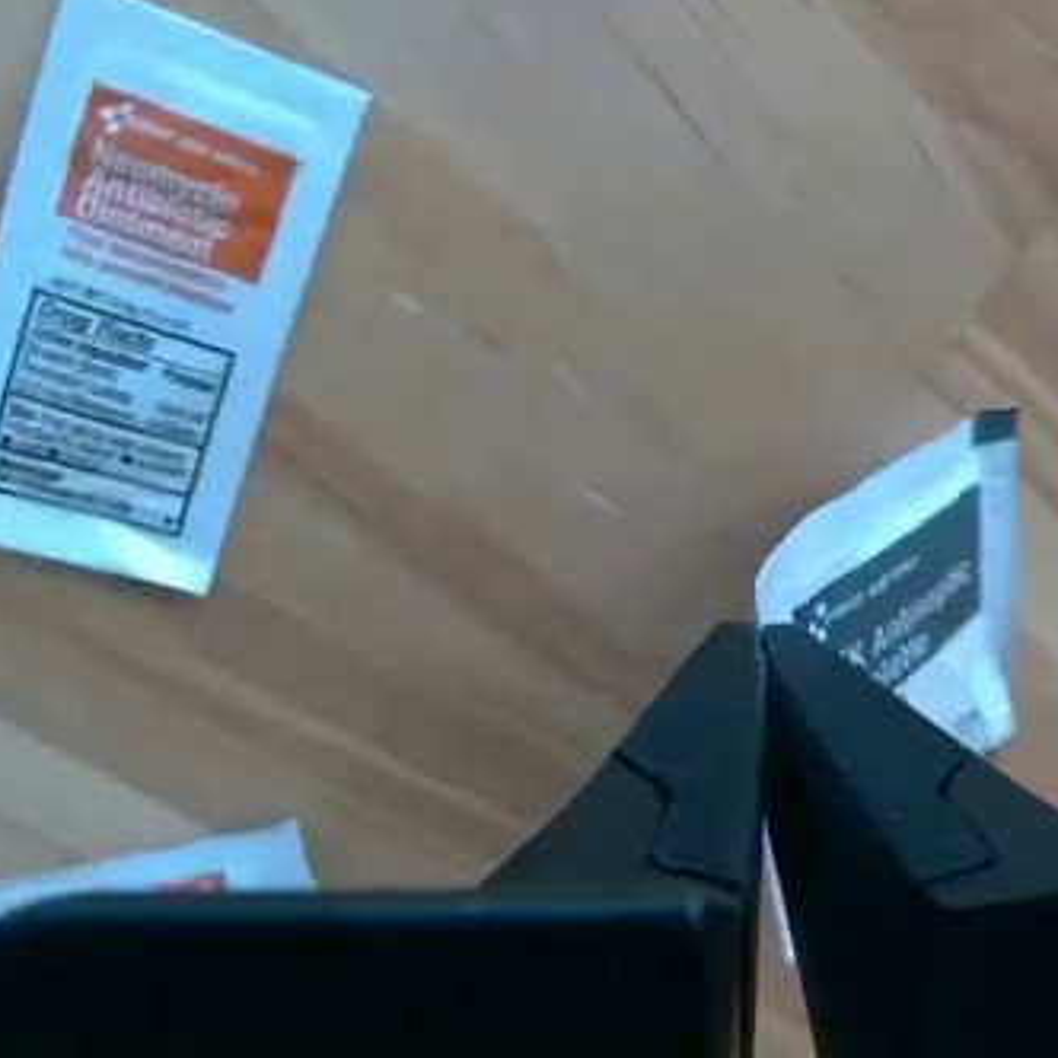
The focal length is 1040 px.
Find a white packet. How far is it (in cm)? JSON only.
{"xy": [189, 135], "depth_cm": 11.9}
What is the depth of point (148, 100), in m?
0.117
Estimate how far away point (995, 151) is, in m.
0.144
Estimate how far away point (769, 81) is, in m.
0.133
